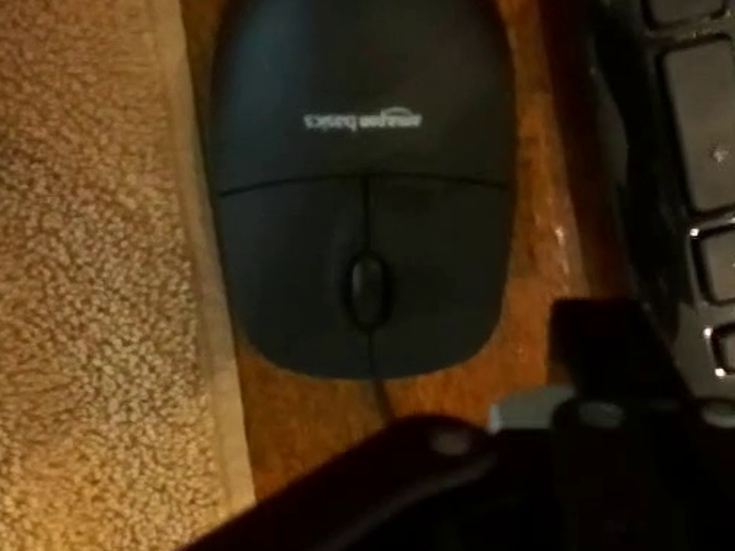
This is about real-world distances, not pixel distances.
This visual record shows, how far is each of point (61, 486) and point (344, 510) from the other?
0.500ft

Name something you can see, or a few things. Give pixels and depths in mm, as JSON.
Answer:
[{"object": "mouse", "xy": [362, 123], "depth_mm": 201}]

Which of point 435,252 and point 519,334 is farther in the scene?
point 519,334

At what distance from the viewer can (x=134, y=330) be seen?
23.6cm

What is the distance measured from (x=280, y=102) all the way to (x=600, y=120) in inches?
2.64

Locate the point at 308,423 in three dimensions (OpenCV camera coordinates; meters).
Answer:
(-0.013, 0.033, 0.241)

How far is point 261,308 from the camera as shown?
0.220 m

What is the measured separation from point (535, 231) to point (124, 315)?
0.092 m

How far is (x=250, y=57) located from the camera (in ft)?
0.667

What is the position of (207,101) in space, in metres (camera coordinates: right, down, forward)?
(-0.034, -0.037, 0.227)

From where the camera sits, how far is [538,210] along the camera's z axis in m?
0.234

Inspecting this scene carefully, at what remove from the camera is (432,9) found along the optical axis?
7.95 inches

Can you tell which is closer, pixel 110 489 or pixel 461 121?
pixel 461 121

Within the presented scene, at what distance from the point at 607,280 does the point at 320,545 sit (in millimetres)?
149

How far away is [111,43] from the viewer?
22.2cm

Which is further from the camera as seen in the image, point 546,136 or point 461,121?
point 546,136

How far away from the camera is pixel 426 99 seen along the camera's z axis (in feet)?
0.661

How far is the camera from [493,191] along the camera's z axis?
0.690ft
